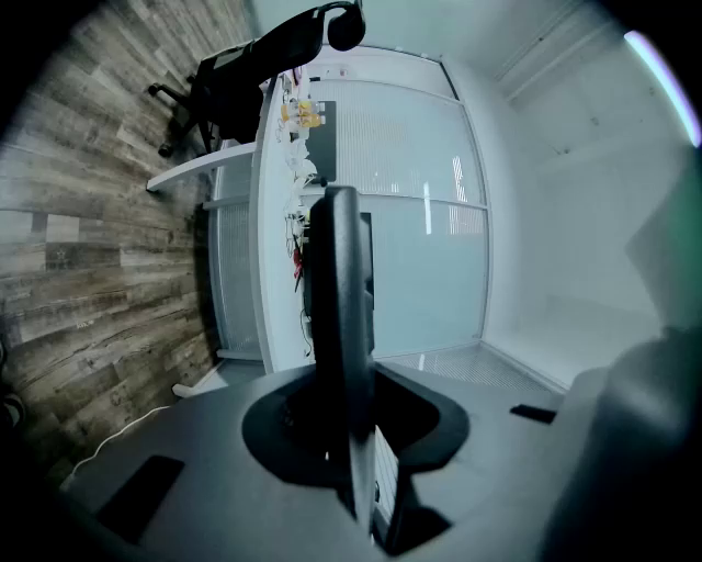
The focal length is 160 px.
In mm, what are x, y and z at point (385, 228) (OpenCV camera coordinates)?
(258, -382, 1173)

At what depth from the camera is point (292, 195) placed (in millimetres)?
786

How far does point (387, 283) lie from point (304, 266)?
24.23 inches

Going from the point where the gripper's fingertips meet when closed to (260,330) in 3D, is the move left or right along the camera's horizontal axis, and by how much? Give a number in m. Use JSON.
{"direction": "left", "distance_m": 0.340}

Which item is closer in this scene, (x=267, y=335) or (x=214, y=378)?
(x=267, y=335)

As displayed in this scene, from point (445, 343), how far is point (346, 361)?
1.642m

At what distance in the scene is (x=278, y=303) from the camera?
631 mm

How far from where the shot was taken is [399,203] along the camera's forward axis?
1.159m

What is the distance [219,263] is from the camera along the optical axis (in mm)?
1057

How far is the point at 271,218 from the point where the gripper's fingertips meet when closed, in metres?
0.615

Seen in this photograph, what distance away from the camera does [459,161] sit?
3.832 feet

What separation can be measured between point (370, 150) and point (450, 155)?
0.762 m

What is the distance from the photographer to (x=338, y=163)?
107.0 cm

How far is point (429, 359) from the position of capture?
1.231m

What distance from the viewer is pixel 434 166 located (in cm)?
114.9

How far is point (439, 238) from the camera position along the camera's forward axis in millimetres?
1223

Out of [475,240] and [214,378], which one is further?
[475,240]

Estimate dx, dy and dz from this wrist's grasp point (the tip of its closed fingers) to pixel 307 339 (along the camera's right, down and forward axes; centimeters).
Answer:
(-32.2, 38.0, 105.1)

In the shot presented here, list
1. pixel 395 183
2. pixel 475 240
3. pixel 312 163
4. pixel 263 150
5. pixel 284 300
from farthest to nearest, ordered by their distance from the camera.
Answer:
pixel 475 240
pixel 395 183
pixel 312 163
pixel 284 300
pixel 263 150

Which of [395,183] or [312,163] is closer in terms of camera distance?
[312,163]

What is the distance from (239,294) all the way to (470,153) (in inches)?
94.86

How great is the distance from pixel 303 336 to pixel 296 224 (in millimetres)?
711

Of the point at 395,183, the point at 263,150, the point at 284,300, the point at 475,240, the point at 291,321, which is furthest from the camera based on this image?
the point at 475,240

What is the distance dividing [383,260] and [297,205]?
69.5 cm

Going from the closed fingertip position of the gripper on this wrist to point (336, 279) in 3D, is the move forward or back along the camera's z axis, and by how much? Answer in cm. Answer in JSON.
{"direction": "back", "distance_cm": 3.8}

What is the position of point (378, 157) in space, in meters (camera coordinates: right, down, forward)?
(0.219, -0.950, 1.096)

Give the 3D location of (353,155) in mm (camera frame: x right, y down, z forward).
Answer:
(25, -946, 1075)
